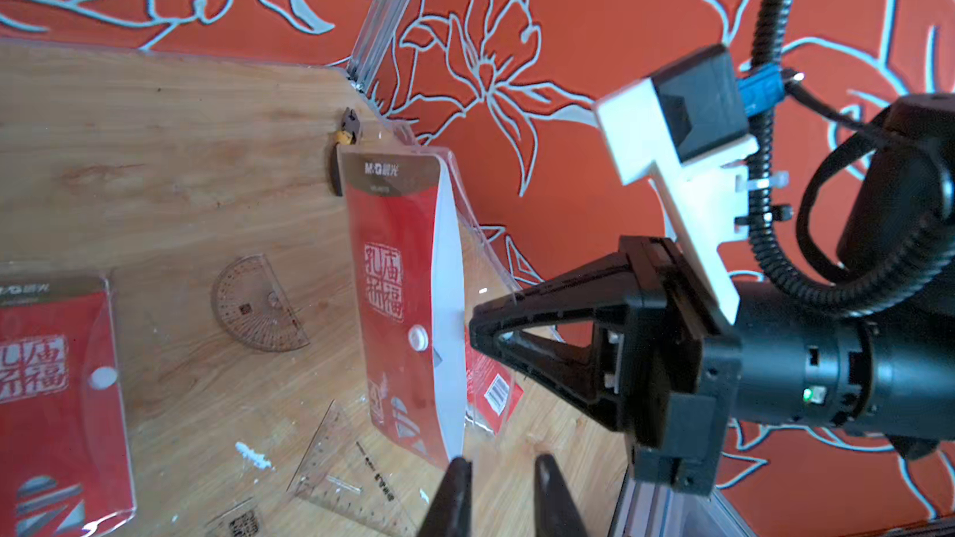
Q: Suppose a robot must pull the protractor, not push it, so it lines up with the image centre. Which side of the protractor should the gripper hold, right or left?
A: right
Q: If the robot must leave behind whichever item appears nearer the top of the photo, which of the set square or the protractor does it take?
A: the set square
